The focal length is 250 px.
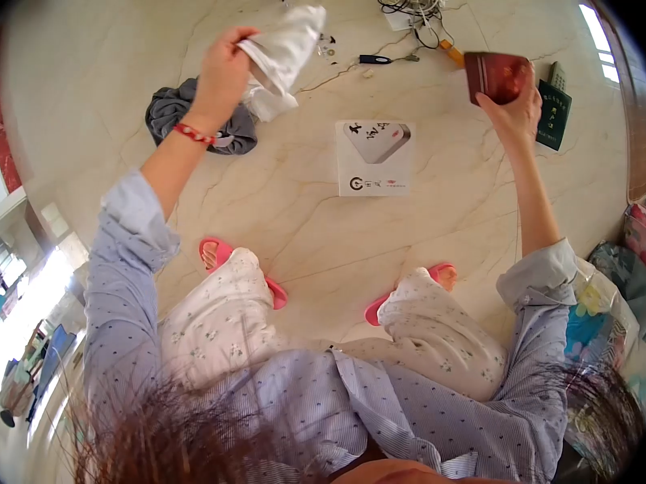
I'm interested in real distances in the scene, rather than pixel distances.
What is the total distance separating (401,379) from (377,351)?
0.12 m

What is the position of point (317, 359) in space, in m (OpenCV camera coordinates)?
(-0.004, 0.124, 0.244)

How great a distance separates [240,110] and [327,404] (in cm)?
42.4

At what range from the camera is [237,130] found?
0.37 metres

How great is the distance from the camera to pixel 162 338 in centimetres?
18.9

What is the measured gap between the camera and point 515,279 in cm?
25.8

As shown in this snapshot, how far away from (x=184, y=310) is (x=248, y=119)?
0.31 metres

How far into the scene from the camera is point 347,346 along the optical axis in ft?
1.47

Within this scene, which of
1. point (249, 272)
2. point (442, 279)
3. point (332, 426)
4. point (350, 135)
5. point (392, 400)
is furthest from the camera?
point (442, 279)

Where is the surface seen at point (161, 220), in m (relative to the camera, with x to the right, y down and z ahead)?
(-0.166, -0.024, 0.218)

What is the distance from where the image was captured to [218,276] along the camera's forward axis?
13.28 inches

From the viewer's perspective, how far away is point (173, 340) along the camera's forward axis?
7.63 inches

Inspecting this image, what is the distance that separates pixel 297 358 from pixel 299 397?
0.201 ft

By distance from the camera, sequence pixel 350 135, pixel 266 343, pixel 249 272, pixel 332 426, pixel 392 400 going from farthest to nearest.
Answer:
pixel 249 272 → pixel 350 135 → pixel 266 343 → pixel 392 400 → pixel 332 426

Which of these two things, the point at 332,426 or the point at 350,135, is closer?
the point at 332,426

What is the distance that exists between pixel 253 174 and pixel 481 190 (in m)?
0.45

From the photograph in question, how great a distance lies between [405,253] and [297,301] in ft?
1.00

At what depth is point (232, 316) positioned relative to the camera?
27.3 cm

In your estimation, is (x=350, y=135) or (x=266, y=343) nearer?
(x=266, y=343)

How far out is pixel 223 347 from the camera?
0.732 feet

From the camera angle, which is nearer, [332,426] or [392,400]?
[332,426]

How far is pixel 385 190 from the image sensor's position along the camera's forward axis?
39.6cm

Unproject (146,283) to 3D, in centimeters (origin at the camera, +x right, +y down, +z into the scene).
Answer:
(-18.8, 4.3, 21.7)
